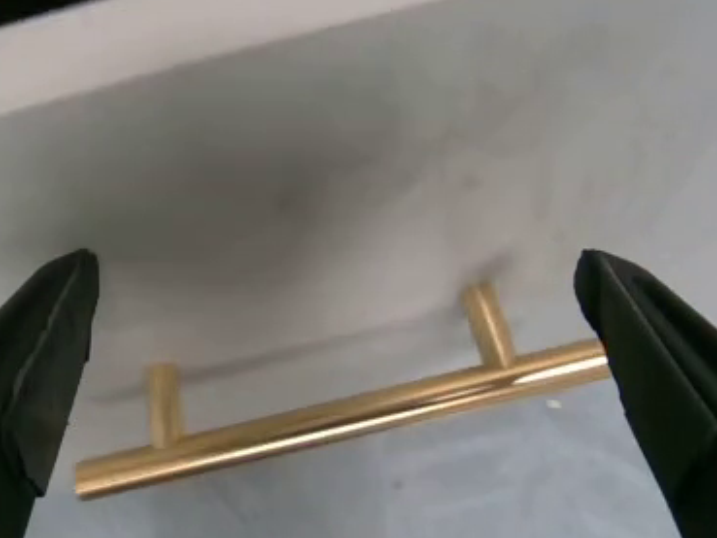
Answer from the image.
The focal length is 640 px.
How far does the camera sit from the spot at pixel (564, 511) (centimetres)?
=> 60.0 centimetres.
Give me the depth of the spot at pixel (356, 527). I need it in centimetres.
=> 60.5 centimetres.
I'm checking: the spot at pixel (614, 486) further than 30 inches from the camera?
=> No.
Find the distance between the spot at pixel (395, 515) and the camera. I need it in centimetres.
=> 60.7 centimetres.
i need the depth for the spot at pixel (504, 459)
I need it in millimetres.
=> 620 millimetres.
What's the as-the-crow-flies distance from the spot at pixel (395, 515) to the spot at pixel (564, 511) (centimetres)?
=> 15.6 centimetres.
